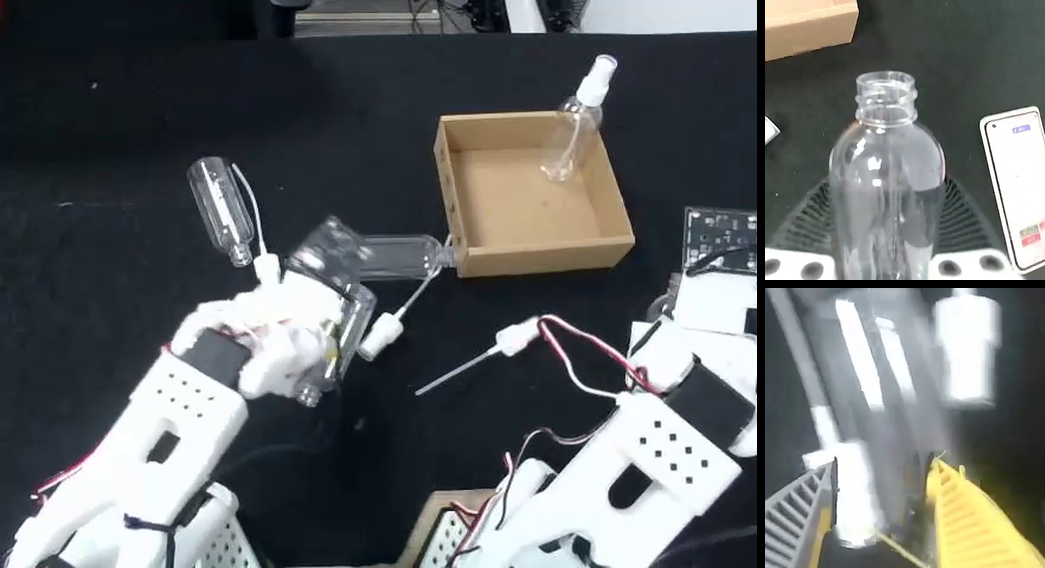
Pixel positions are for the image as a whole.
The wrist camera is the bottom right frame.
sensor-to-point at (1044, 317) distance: 207 mm
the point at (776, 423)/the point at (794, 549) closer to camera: the point at (794, 549)
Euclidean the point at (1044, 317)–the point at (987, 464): 77 mm
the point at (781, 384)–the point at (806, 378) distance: 15 mm
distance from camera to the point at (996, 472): 199 mm
